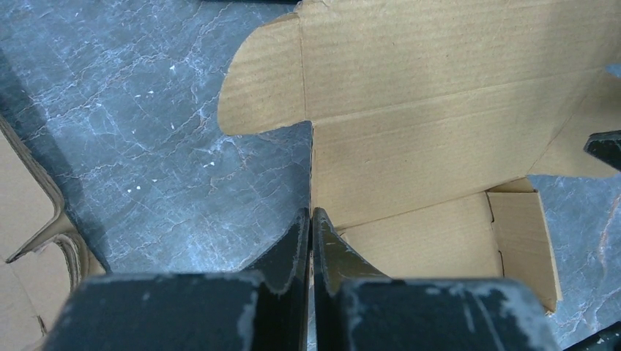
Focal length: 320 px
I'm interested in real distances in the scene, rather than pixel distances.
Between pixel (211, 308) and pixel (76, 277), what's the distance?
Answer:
approx. 25 centimetres
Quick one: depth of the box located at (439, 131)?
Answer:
approx. 17 centimetres
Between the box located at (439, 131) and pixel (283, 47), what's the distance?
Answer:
approx. 10 centimetres
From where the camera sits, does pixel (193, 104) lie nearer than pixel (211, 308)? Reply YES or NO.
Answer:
NO
